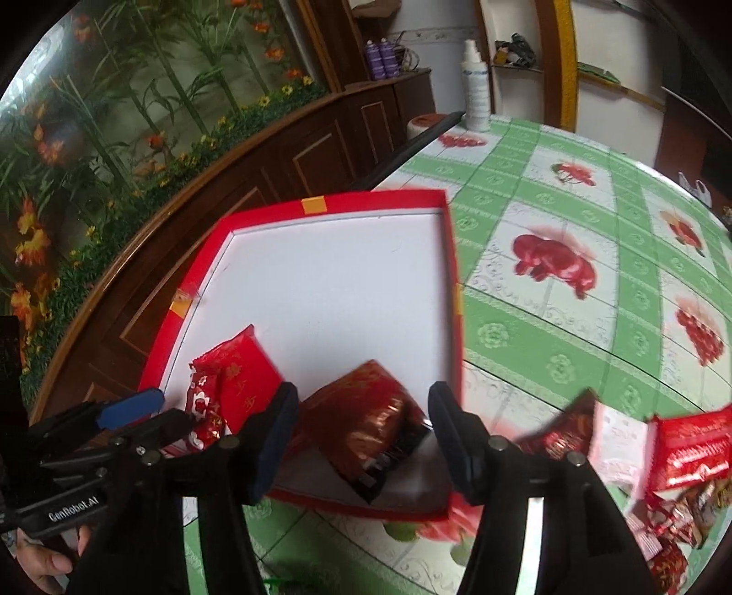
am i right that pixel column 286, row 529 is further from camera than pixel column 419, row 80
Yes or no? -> No
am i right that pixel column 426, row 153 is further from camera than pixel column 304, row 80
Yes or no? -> No
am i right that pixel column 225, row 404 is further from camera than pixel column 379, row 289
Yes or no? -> No
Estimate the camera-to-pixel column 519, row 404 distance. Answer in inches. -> 6.1
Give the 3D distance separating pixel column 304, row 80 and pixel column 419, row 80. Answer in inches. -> 24.6
